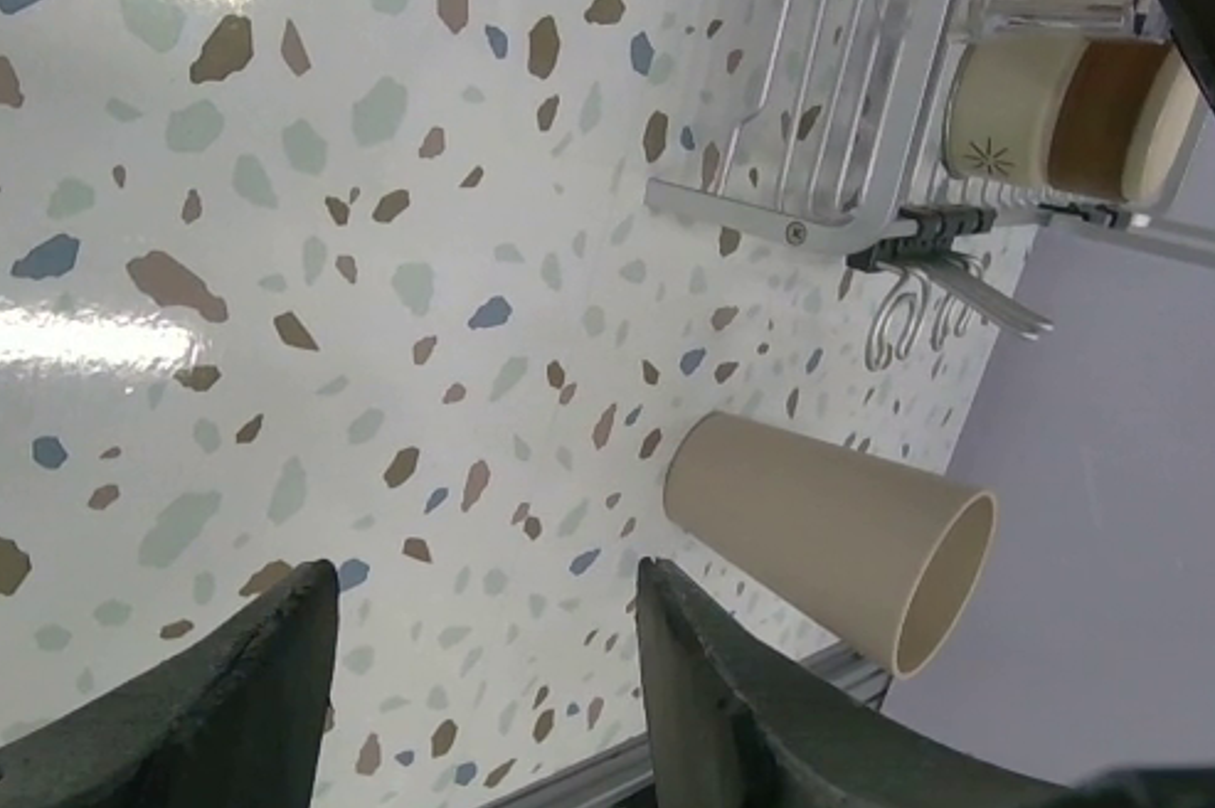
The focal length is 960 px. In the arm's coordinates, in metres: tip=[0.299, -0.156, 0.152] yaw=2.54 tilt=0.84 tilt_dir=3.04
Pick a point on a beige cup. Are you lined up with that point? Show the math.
Beige cup: pixel (876, 545)
Spot straight below the gripper: (106, 319)
Offset right in the image ≈ 0.237 m
Offset up in the image ≈ -0.132 m
Image right, in the arm's axes = (cos(yaw), sin(yaw)) = (cos(2.54), sin(2.54)) = (-0.824, 0.566)
Image up, in the arm's axes = (-sin(yaw), cos(yaw)) = (-0.566, -0.824)
Move = offset right · image right + offset up · image up = 0.237 · (-0.824, 0.566) + (-0.132) · (-0.566, -0.824) = (-0.121, 0.243) m
Goal = tip + move = (0.299, -0.156) + (-0.121, 0.243) = (0.178, 0.087) m
Distance to move = √((-0.121)² + 0.243²) = 0.271 m
Lined up (within 0.02 m)? 0.271 ≥ 0.02, so no
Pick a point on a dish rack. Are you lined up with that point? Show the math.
Dish rack: pixel (836, 139)
Spot straight below the gripper: (106, 319)
Offset right in the image ≈ 0.351 m
Offset up in the image ≈ -0.004 m
Image right, in the arm's axes = (cos(yaw), sin(yaw)) = (cos(2.54), sin(2.54)) = (-0.824, 0.566)
Image up, in the arm's axes = (-sin(yaw), cos(yaw)) = (-0.566, -0.824)
Move = offset right · image right + offset up · image up = 0.351 · (-0.824, 0.566) + (-0.004) · (-0.566, -0.824) = (-0.287, 0.202) m
Goal = tip + move = (0.299, -0.156) + (-0.287, 0.202) = (0.012, 0.046) m
Distance to move = √((-0.287)² + 0.202²) = 0.351 m
Lined up (within 0.02 m)? 0.351 ≥ 0.02, so no
